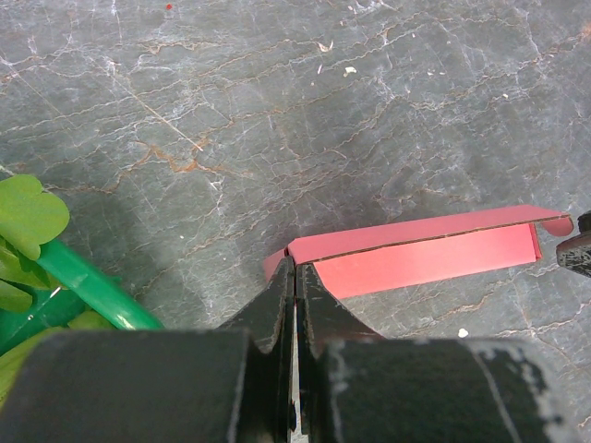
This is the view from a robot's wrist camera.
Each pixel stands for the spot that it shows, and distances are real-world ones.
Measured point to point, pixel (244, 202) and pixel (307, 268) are 11.6 cm apart.
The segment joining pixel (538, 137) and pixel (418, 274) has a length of 20.7 cm.
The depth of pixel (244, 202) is 23.3 cm.
